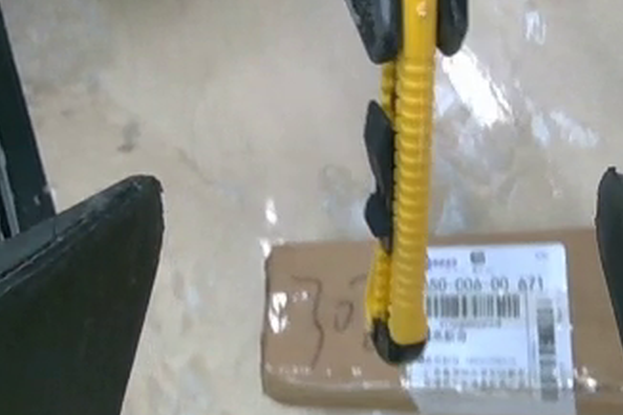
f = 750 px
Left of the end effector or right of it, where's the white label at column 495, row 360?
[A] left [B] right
B
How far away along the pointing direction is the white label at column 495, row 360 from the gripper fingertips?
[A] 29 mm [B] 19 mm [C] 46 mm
C
